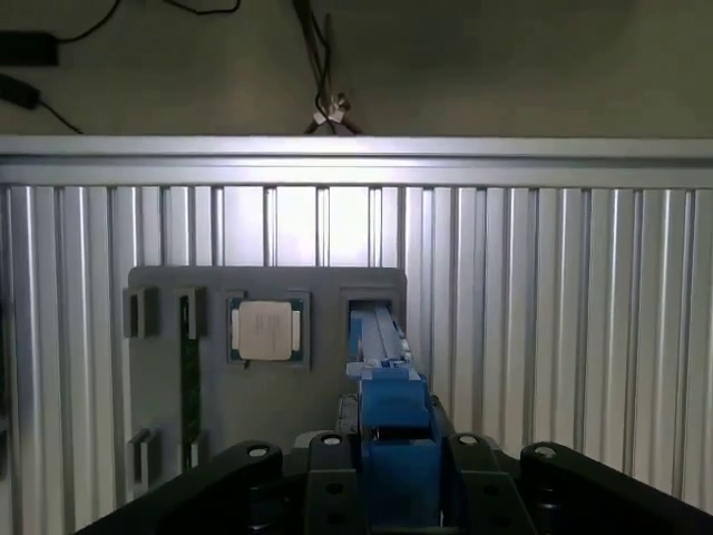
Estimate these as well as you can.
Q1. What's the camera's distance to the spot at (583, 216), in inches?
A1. 13.1 in

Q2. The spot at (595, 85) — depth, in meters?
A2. 1.120 m

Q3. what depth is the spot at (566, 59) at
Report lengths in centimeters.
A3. 111.8 cm

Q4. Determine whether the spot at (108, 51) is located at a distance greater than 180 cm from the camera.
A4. no

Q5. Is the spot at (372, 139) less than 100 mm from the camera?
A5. no

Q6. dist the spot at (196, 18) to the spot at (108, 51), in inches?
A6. 9.6 in

